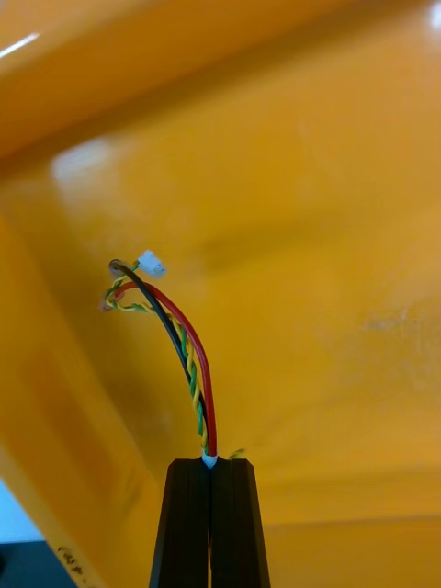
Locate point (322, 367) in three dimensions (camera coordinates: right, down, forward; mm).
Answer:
(56, 38, 187)

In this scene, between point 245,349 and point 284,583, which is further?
point 284,583

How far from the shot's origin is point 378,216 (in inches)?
5.99

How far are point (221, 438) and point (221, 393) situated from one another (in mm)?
34

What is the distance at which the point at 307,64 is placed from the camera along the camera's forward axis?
0.134 m

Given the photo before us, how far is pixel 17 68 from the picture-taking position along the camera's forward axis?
3.86 inches

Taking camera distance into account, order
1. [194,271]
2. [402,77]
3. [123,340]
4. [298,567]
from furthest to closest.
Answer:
[298,567]
[123,340]
[194,271]
[402,77]

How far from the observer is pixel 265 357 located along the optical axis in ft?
0.622

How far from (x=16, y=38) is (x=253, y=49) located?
0.272 ft

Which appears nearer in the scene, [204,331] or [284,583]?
[204,331]

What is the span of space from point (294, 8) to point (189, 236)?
0.307 feet

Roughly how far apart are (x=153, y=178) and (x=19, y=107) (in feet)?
0.185

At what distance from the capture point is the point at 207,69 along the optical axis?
0.459 feet

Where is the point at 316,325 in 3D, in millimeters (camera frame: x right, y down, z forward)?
(51, 16, 178)

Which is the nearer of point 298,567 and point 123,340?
point 123,340

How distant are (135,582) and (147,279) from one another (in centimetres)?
17.3

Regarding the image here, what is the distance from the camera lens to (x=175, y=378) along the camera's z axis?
20.4 cm

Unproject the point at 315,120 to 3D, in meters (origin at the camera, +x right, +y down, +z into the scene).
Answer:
(0.040, -0.068, 0.142)

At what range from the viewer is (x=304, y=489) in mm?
224

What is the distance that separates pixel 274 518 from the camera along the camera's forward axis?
23.9cm

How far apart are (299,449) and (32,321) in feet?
0.538

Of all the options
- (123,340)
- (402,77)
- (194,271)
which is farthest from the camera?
(123,340)

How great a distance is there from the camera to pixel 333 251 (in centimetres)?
16.2
